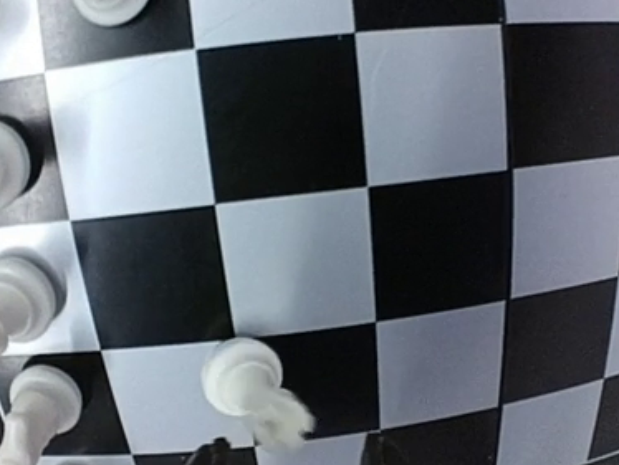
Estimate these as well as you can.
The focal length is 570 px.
camera to the point at column 538, row 335 distance pls
Use mm. Answer: 133
What distance separates the white pawn at column 249, row 389 from the camera (mm)? Answer: 118
Depth to the board at column 444, row 113, please. Use mm. Answer: 113
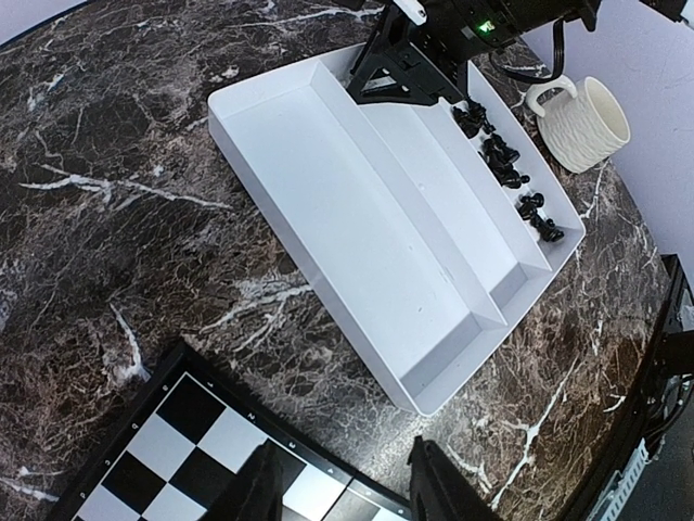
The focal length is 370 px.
camera to the tray at column 358, row 228 distance pls
Use mm. Answer: 279
What distance separates the point at column 569, row 471 from the camera (mm)? Answer: 295
Depth to the point at column 362, row 335, please. Use mm. Answer: 235
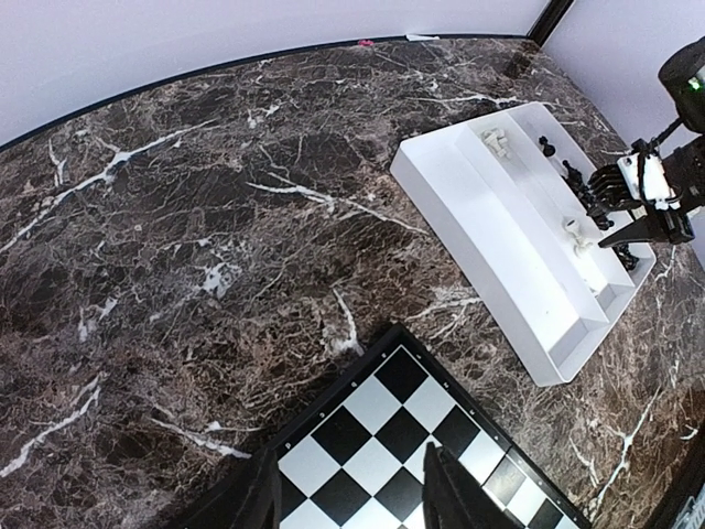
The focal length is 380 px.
camera to the tray at column 486, row 227 distance pls
Use mm. Answer: 362
What distance separates the point at column 288, row 343 from the camera (mm)? Answer: 279
Depth to the point at column 112, row 186, please. Use mm. Answer: 297
